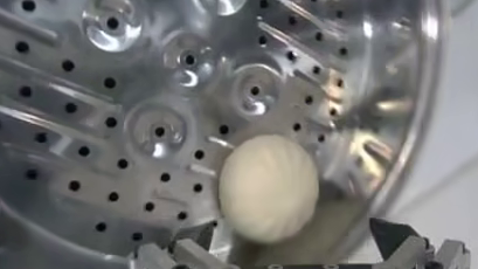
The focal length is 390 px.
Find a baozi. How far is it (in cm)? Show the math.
Pixel: (268, 187)
Edges: (268, 135), (268, 243)
Size in pixels = 243 - 135 = 108 px
True size ≈ 7.5 cm
Distance = focal length * true size / size in pixels = 390 * 7.5 / 108 = 27.1 cm
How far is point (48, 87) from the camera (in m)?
0.23
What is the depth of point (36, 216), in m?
0.24
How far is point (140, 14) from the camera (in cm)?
24.0
